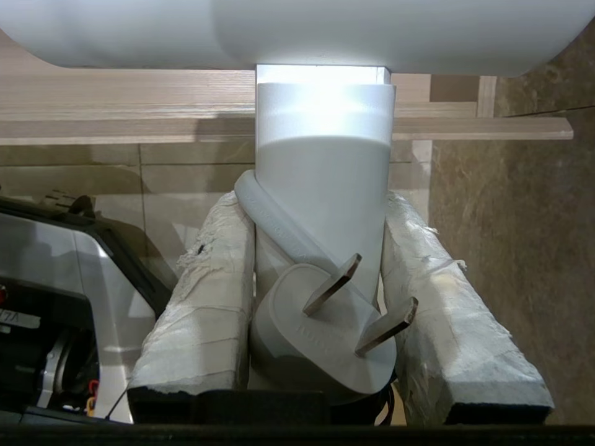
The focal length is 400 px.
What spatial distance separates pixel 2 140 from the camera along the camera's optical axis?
0.977 feet

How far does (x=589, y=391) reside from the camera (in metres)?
0.419

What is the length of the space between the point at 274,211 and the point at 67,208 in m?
0.651

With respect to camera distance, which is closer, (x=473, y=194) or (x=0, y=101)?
(x=0, y=101)

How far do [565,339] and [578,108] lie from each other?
0.817 ft

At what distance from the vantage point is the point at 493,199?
0.584 metres

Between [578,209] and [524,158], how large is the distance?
4.28 inches

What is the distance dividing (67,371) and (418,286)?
68.9 centimetres

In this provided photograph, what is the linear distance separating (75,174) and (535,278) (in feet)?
2.478

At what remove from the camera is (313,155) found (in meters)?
0.103

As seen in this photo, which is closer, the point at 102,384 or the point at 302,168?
the point at 302,168

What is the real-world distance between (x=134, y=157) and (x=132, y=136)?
46.9cm

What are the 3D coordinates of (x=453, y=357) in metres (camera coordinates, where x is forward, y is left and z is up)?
(0.078, -0.030, -0.026)

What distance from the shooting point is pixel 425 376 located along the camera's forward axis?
0.085 m

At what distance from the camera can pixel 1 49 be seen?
17.90 inches

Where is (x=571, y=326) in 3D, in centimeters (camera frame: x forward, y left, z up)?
(44.2, -29.5, -11.1)

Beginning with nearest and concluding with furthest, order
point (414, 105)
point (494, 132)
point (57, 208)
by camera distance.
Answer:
point (494, 132) < point (414, 105) < point (57, 208)

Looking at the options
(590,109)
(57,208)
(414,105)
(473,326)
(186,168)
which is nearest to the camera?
(473,326)

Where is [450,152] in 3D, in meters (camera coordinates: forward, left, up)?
(0.708, -0.264, 0.123)

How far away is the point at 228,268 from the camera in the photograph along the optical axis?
0.095m

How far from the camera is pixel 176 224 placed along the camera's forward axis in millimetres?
765

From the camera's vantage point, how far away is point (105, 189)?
73.5 cm

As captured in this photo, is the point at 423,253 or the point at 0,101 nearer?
the point at 423,253
